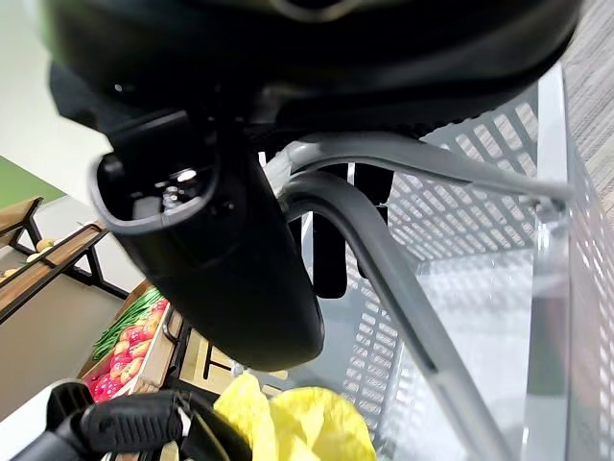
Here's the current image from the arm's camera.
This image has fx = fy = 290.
[request] The surface at 553,219 vs the surface at 377,312, which is nearer the lens?
[reply] the surface at 553,219
[request] Is it the case that the surface at 567,206 is closer to the camera than the surface at 239,313?
[reply] no
[request] Between the surface at 543,187 and the surface at 286,269, which is at greater depth?
[reply] the surface at 543,187
[request] distance camera the surface at 391,254
[reply] approximately 80 mm
[request] Tell me how far it is between the surface at 543,187 and the surface at 567,206.
[reply] approximately 20 mm
[request] Determine the distance from the surface at 391,254 to the surface at 377,312.
[reply] approximately 296 mm
